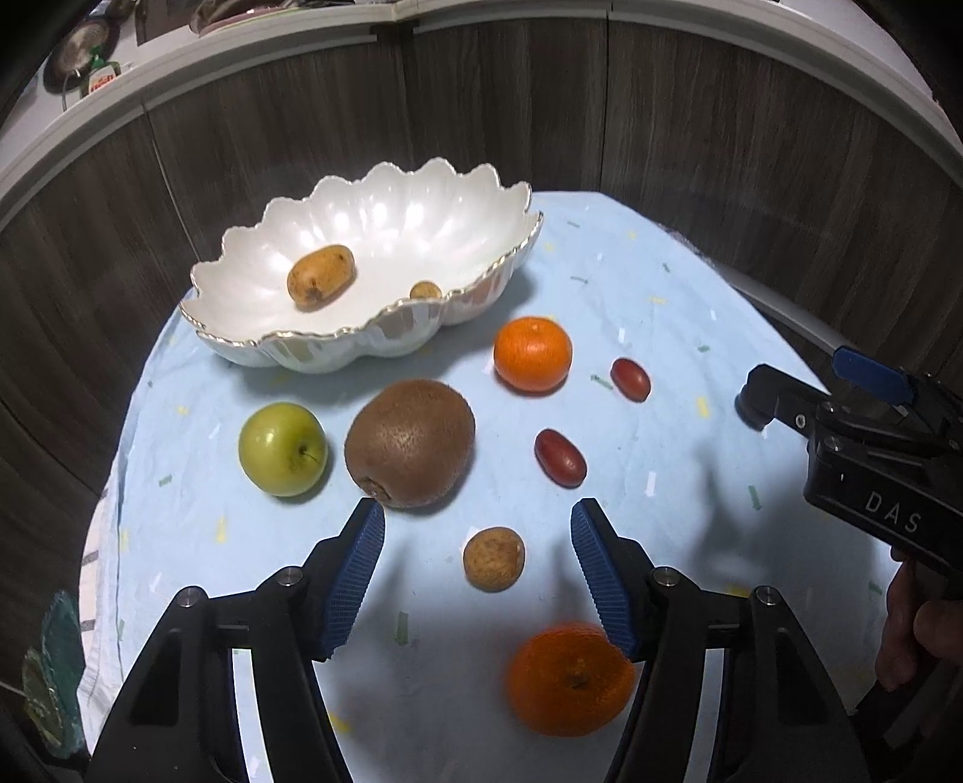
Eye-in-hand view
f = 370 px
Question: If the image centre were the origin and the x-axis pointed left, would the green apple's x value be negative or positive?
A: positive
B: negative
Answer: A

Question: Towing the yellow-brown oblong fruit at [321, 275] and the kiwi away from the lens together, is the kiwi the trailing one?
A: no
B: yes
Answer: B

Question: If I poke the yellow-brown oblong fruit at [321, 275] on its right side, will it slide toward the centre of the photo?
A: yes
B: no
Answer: B

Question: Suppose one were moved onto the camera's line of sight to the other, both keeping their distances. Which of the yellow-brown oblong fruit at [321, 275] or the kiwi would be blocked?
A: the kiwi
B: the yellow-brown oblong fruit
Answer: B

